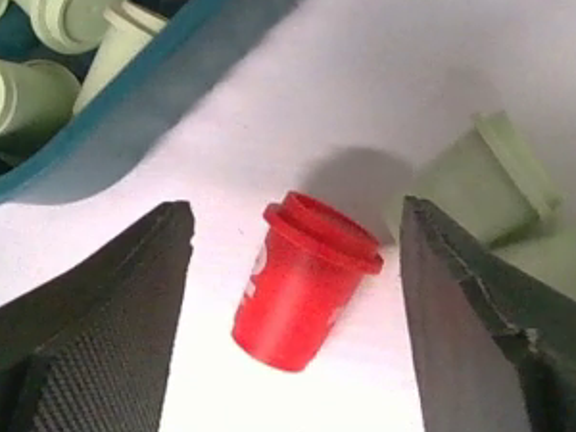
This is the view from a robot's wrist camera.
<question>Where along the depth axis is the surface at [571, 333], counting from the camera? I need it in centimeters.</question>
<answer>about 8.3 cm</answer>
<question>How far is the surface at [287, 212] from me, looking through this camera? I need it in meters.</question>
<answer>about 0.206 m</answer>
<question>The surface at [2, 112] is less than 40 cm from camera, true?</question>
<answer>yep</answer>
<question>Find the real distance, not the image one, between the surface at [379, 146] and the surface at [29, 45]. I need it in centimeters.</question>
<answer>about 12.6 cm</answer>
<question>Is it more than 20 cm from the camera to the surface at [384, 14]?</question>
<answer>yep</answer>
